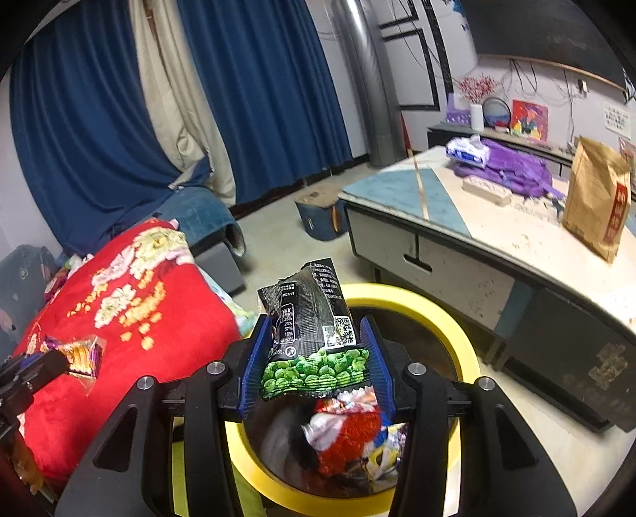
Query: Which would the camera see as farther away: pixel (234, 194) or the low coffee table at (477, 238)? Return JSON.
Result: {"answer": "pixel (234, 194)"}
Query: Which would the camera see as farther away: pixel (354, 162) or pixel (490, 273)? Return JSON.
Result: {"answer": "pixel (354, 162)"}
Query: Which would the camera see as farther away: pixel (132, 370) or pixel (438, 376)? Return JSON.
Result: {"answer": "pixel (132, 370)"}
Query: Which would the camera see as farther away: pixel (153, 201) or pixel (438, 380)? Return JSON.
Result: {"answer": "pixel (153, 201)"}
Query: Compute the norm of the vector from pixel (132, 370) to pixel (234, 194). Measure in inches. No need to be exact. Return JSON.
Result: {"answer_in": 72}
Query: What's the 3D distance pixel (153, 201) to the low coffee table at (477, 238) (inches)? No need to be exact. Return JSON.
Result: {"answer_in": 72}
